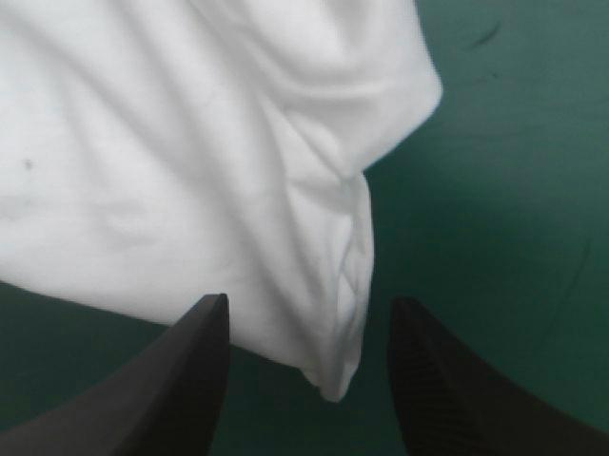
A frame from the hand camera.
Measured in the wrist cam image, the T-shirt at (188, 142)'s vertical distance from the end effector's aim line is 4.5 cm up.
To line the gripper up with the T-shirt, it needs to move 3.2 cm to the left.
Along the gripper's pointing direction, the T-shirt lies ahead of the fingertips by 2.1 cm.
